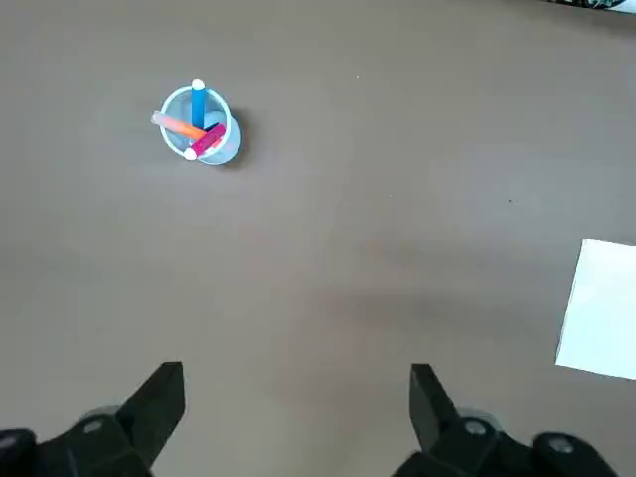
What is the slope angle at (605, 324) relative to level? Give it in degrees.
0
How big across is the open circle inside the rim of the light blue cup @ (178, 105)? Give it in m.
0.084
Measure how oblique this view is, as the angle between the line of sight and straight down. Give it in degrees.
6
